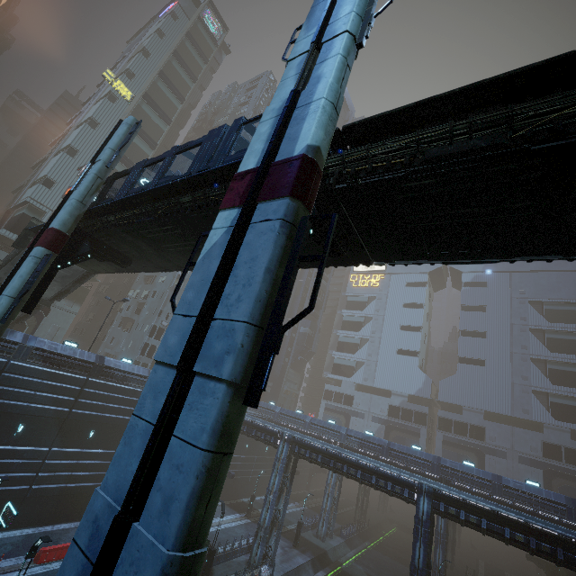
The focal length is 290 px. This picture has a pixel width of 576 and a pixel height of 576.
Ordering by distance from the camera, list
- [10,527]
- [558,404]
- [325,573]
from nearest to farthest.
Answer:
[10,527] < [325,573] < [558,404]

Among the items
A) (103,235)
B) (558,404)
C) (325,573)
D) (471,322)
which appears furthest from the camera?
(471,322)

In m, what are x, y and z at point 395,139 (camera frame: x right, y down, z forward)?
(2.47, -3.41, 6.60)

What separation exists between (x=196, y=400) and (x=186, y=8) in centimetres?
8027

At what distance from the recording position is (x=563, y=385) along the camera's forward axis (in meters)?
51.6

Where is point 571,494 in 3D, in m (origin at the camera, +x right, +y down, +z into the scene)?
(44.38, 32.39, 45.16)

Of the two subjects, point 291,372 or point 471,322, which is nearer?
point 471,322

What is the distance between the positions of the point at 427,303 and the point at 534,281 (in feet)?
70.2

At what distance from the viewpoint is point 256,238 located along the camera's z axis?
5.34 m

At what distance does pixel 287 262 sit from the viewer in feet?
16.6

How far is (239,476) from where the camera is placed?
43.8 metres

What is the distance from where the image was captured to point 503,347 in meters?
58.1

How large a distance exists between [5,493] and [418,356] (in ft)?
225

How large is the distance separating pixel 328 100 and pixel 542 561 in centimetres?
6471

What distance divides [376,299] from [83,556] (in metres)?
77.8

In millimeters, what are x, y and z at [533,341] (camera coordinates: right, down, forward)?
(47821, 10442, 56156)

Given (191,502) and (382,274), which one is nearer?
(191,502)

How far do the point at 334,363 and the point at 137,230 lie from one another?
68466mm

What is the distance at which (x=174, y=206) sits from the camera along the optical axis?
456 inches

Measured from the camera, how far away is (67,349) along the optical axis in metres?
26.1

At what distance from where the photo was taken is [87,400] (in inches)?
1057

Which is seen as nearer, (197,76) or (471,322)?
(197,76)

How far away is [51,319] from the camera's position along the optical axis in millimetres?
40219
